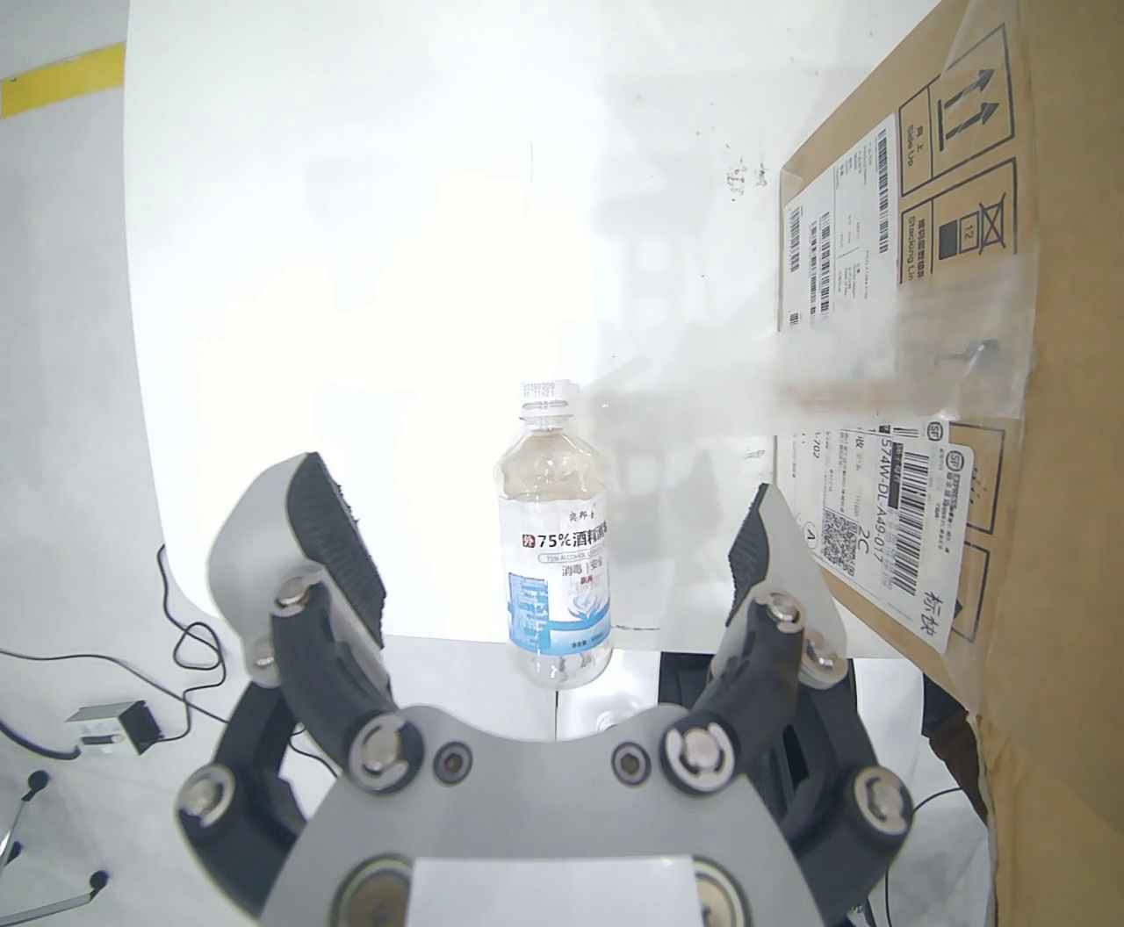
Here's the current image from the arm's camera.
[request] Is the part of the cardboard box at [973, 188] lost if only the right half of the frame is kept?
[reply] No.
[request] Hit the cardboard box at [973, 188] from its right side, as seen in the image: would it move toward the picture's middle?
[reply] Yes.
